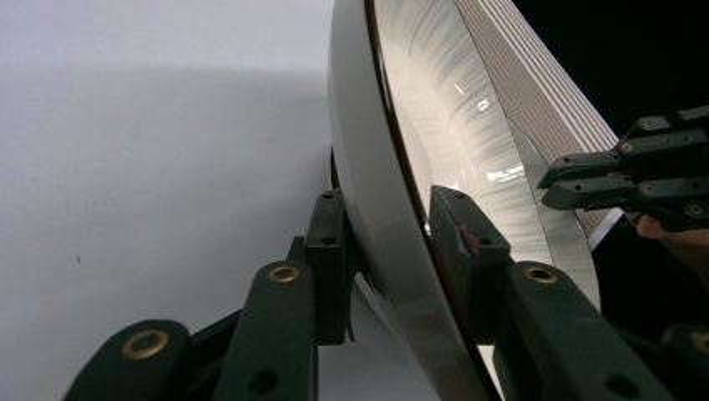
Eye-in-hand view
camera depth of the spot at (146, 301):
4.7 inches.
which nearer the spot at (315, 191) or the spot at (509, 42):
The spot at (315, 191).
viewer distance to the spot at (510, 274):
2.8 inches.
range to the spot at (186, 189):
5.8 inches.
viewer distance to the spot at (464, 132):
8.2 inches.
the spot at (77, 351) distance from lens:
4.1 inches.
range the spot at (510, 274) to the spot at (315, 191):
4.9 inches.
